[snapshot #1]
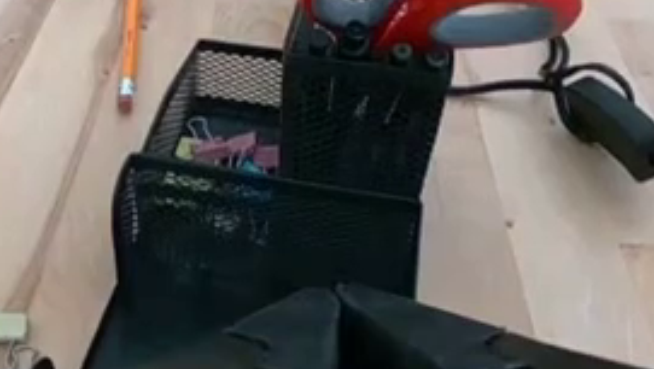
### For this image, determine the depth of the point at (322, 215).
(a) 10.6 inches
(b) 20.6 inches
a

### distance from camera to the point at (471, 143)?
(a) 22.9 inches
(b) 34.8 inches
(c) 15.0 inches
c

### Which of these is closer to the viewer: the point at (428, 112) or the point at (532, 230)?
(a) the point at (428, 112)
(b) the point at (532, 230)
a

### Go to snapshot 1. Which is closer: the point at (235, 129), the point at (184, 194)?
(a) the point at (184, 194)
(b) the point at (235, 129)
a

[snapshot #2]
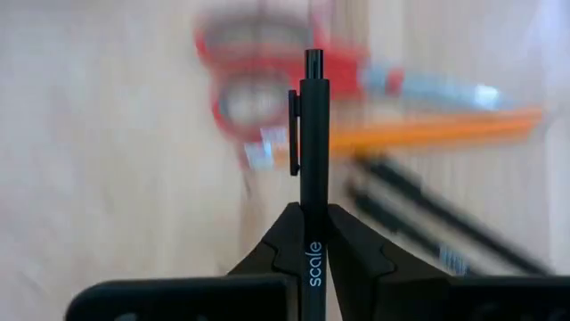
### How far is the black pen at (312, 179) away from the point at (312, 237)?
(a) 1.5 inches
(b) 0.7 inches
b

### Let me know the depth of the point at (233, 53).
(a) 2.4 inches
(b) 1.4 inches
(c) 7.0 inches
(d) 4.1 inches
c

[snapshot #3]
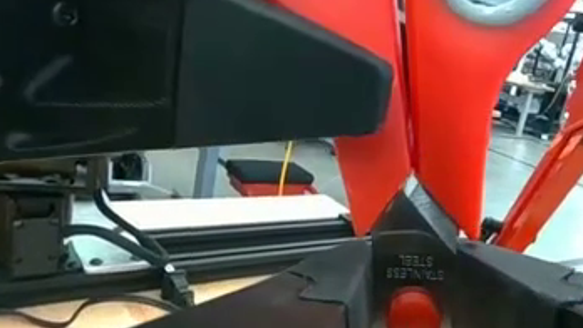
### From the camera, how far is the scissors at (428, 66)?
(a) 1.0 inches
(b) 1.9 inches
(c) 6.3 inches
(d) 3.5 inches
d

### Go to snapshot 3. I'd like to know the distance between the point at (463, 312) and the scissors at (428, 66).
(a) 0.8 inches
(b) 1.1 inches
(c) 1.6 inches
c

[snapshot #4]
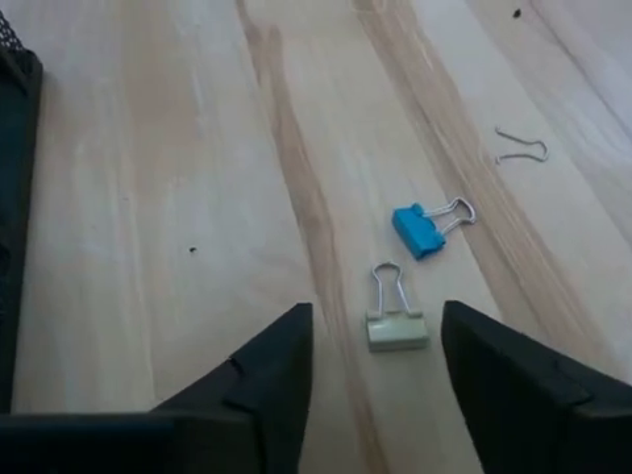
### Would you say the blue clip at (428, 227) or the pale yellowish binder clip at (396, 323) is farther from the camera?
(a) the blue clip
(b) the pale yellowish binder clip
a

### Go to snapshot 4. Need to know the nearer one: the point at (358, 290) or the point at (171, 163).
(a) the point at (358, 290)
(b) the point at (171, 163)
a

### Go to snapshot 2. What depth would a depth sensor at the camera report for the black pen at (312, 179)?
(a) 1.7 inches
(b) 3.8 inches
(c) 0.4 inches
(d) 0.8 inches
b

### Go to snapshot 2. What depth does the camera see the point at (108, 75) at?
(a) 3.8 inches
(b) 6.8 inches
b

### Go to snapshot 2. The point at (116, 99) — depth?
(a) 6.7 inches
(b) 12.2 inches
a

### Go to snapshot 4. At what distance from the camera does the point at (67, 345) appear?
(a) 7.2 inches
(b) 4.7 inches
b

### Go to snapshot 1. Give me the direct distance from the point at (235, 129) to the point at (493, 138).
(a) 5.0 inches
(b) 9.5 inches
a

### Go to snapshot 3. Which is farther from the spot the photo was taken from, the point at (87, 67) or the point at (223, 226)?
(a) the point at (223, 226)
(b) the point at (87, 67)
a

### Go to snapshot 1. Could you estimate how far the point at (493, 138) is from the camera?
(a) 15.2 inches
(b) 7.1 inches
a

